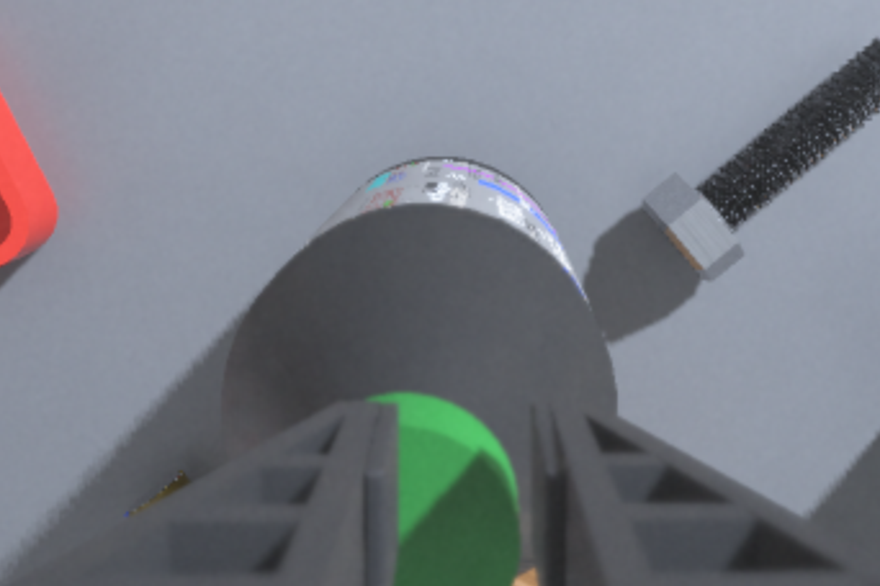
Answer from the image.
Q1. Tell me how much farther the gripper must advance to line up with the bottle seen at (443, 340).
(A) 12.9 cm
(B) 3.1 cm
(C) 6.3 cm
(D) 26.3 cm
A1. B

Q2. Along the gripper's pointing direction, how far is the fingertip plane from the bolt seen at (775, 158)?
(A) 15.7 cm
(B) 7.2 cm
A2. A

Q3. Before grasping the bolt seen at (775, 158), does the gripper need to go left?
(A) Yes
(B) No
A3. B

